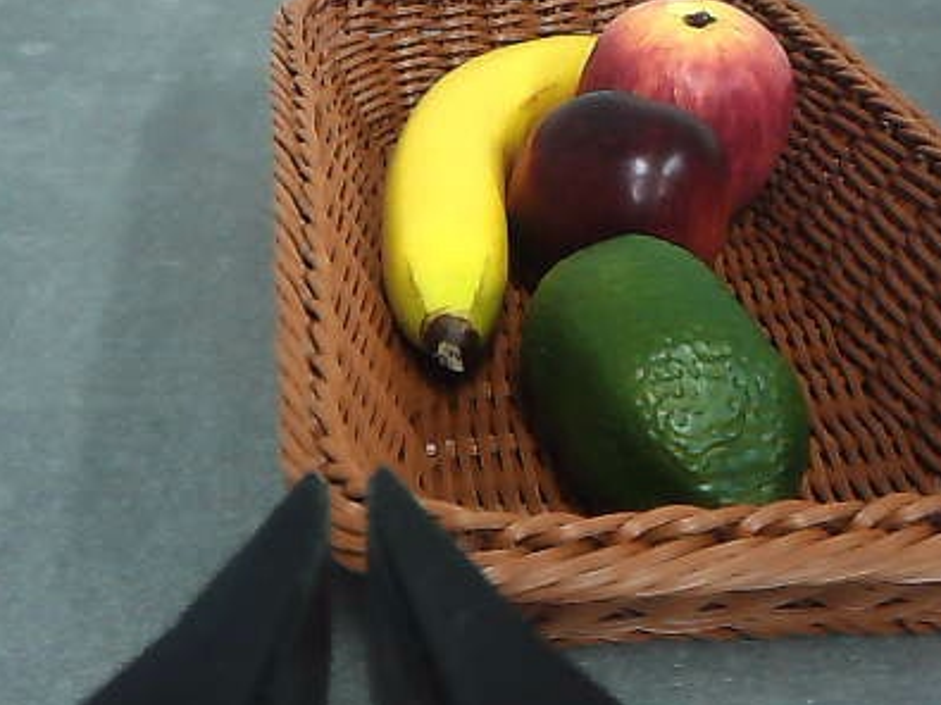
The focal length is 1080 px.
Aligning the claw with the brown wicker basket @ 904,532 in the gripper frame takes 97 mm right and 44 mm down.
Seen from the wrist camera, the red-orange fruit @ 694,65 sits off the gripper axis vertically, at 5 mm up.
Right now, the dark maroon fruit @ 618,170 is 195 mm from the gripper tips.
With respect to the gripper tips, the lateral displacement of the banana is 30 mm right.
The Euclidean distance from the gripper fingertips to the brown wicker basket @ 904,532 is 121 mm.
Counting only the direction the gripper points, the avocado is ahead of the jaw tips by 103 mm.
